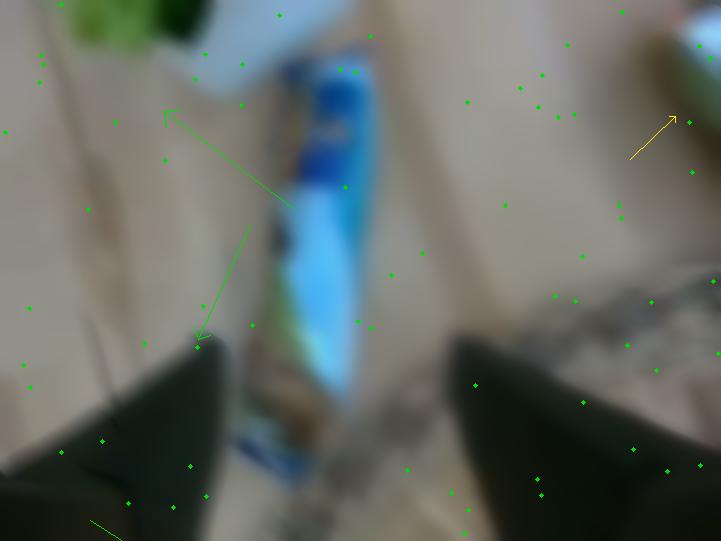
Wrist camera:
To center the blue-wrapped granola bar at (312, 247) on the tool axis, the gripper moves 6 mm left and 5 mm up.
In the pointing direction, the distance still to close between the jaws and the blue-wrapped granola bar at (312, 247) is 55 mm.
